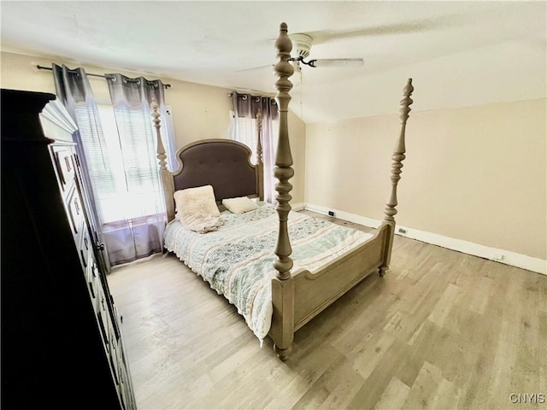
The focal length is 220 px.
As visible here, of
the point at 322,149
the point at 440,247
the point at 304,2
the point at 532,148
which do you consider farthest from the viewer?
the point at 322,149

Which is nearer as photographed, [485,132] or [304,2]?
[304,2]

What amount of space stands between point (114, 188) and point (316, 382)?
2.83 meters

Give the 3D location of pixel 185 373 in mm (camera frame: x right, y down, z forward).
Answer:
(-603, 1150, 1514)

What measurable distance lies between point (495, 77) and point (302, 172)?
3.16 metres

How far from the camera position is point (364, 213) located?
4.11 metres

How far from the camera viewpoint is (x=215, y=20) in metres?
1.52

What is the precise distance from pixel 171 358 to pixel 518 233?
3.92m

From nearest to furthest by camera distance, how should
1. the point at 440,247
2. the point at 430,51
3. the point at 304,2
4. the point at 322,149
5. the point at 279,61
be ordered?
the point at 279,61
the point at 304,2
the point at 430,51
the point at 440,247
the point at 322,149

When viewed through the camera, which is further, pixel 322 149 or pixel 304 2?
pixel 322 149

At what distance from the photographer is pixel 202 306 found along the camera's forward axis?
6.98ft

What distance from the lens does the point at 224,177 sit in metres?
3.39

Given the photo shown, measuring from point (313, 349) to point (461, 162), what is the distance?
3049 mm

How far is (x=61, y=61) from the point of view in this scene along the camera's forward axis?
86.7 inches

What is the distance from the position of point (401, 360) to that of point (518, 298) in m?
1.61

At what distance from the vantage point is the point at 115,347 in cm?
110

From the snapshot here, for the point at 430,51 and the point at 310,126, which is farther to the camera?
the point at 310,126

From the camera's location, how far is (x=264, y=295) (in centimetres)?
160

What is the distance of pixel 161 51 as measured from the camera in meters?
2.03

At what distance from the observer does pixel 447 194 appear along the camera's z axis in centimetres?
314

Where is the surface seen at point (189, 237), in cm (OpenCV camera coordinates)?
(-97, 37, 256)

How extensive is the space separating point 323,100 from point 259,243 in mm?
2738

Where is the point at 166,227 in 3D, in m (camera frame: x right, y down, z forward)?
(-1.44, 0.30, 2.98)
